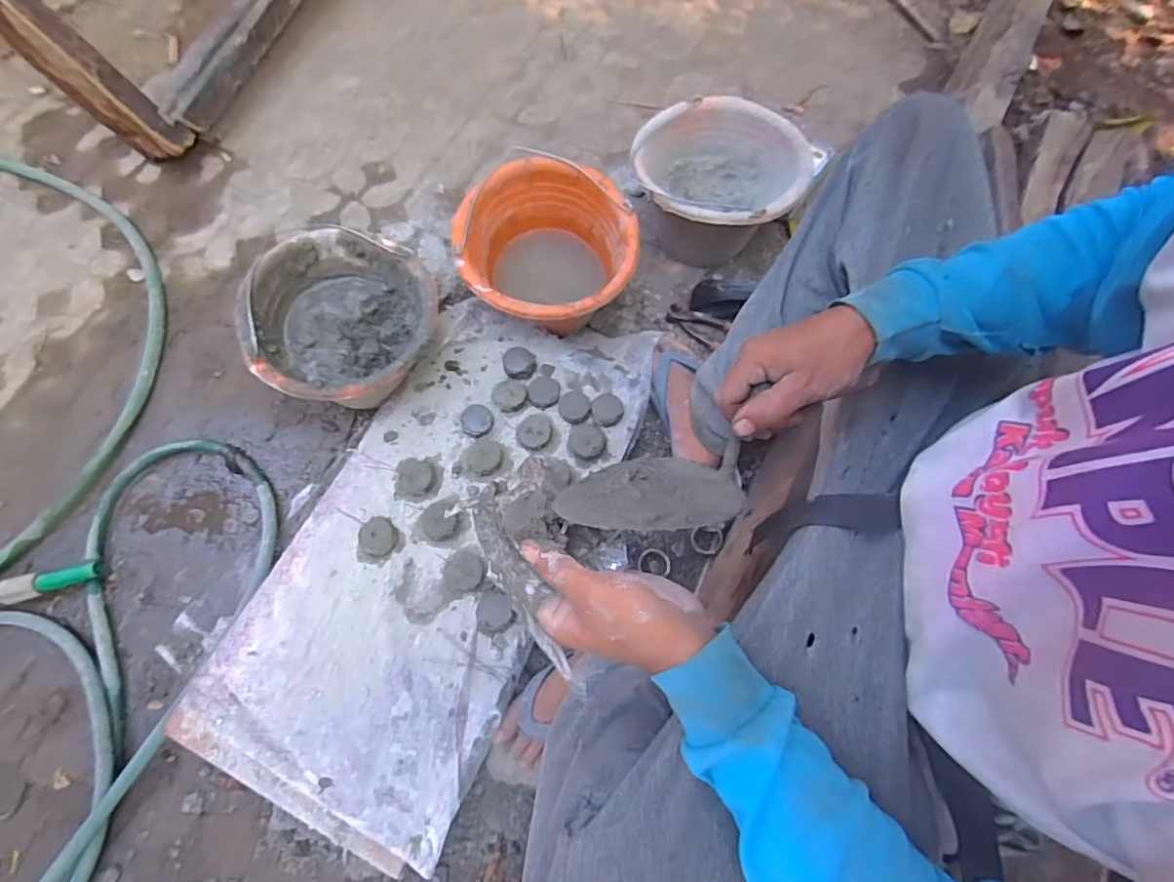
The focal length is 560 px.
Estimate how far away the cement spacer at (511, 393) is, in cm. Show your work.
Endpoints: (491, 395), (527, 395)
Actual size ≈ 5.0 cm
Size in pixels = 527 - 491 = 36 px
Distance from the camera = focal length × actual size / size in pixels = 560 × 5.0 / 36 = 77.8 cm
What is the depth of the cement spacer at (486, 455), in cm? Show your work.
Endpoints: (463, 456), (504, 456)
Actual size ≈ 5.4 cm
Size in pixels = 504 - 463 = 41 px
Distance from the camera = focal length × actual size / size in pixels = 560 × 5.4 / 41 = 73.8 cm
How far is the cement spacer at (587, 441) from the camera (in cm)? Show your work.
Endpoints: (567, 441), (607, 441)
Actual size ≈ 5.4 cm
Size in pixels = 607 - 567 = 40 px
Distance from the camera = focal length × actual size / size in pixels = 560 × 5.4 / 40 = 75.6 cm
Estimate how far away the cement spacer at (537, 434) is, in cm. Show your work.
Endpoints: (515, 432), (554, 432)
Actual size ≈ 5.1 cm
Size in pixels = 554 - 515 = 39 px
Distance from the camera = focal length × actual size / size in pixels = 560 × 5.1 / 39 = 73.2 cm
